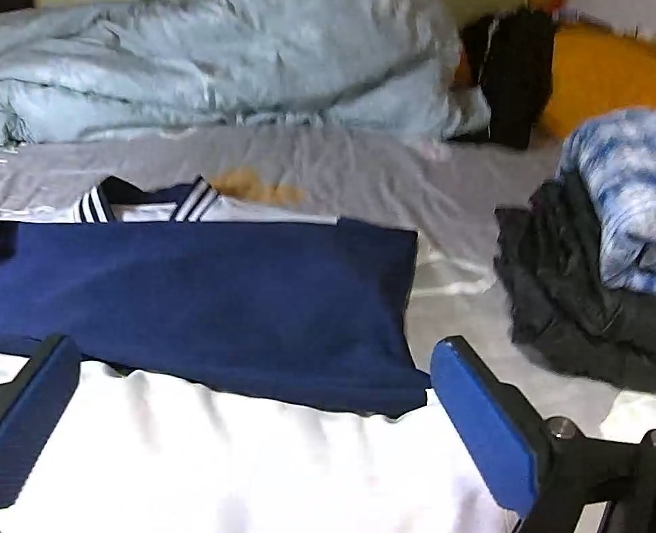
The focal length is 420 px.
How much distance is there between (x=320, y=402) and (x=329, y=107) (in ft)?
1.96

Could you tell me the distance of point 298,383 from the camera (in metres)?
0.25

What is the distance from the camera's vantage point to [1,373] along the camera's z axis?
0.23 m

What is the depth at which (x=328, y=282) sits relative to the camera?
0.34 m

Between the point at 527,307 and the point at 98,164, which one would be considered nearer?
the point at 527,307

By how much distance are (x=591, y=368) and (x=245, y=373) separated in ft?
0.82

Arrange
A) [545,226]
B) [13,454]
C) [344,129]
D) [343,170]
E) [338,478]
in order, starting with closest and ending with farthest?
[13,454]
[338,478]
[545,226]
[343,170]
[344,129]

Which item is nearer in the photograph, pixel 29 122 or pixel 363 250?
pixel 363 250

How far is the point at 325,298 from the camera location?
32.3cm

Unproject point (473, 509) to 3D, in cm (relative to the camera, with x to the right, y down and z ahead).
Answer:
(8.3, 13.1, 18.8)

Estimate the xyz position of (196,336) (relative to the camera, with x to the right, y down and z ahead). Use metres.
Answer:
(-0.096, 0.054, 0.295)

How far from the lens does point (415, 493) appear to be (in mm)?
198

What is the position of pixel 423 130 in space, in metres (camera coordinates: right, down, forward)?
(0.175, -0.232, 0.695)

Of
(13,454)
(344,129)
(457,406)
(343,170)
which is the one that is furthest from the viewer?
(344,129)

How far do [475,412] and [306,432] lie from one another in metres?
0.16

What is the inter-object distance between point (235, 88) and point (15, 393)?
68.0cm

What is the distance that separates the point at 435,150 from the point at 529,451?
25.02 inches

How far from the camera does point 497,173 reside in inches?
23.50

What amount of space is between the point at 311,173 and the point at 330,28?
279 millimetres

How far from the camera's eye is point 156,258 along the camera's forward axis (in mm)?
361

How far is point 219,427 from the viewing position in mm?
235

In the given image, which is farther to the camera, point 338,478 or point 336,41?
point 336,41

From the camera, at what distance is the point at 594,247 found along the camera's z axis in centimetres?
27.2
